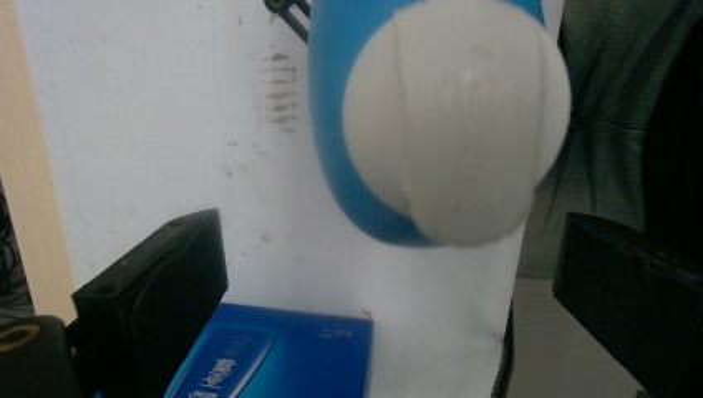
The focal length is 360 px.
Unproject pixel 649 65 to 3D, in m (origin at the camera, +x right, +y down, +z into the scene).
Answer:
(0.313, -0.141, 0.376)

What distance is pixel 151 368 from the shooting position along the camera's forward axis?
0.07m

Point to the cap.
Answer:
[456, 125]

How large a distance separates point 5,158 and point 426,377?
0.54m

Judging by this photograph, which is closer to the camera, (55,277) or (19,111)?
(19,111)

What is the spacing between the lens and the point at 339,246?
14.69 inches

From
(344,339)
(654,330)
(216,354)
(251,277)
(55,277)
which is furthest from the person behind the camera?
(55,277)

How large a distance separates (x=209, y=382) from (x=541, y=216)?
0.41 metres

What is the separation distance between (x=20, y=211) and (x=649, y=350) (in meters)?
0.57

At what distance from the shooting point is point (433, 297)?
37.6cm

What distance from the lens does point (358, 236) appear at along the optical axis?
367mm

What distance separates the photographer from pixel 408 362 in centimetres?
40.2

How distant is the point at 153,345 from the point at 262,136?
11.94 inches

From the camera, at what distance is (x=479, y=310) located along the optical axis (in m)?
0.37

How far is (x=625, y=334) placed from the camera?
73 mm

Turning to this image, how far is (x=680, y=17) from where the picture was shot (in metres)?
0.34

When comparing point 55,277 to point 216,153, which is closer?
point 216,153

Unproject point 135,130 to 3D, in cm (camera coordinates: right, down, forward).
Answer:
(-22.2, -7.1, 36.7)
